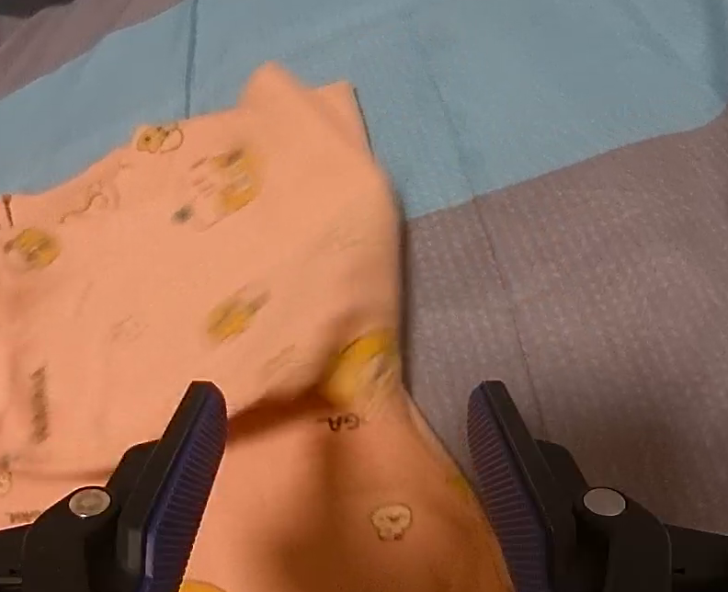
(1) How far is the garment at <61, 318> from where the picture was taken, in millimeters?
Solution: 233
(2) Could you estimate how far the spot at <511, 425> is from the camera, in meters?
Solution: 0.102
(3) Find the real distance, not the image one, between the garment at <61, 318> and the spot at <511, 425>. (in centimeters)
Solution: 21.1
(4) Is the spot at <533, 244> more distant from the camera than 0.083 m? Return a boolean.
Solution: True
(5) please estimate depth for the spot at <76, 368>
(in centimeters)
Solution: 21.6
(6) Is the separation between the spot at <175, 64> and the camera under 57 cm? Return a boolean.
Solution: True
